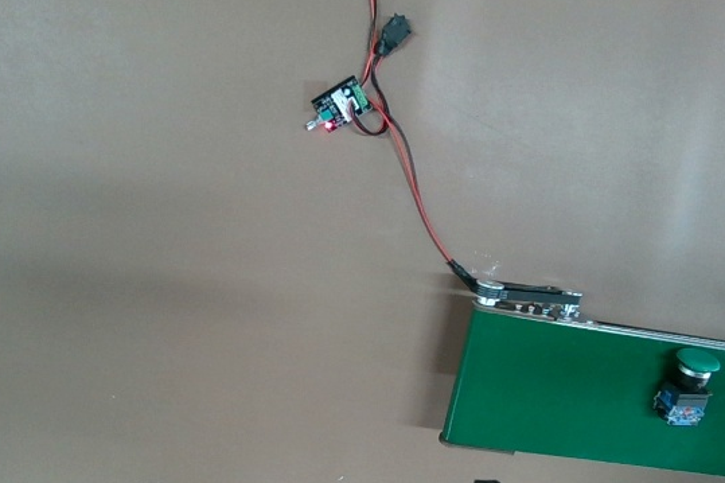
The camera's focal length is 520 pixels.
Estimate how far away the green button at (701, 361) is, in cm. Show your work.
Actual size ≈ 4.3 cm
Opposite edges: (678, 352), (718, 368)
Size in the image = sqrt((718 - 678)^2 + (368 - 352)^2) = 43 px
Distance = focal length * actual size / size in the image = 520 * 4.3 / 43 = 52.0 cm
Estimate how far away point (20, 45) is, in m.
0.487
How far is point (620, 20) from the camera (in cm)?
51.1
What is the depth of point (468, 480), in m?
0.651
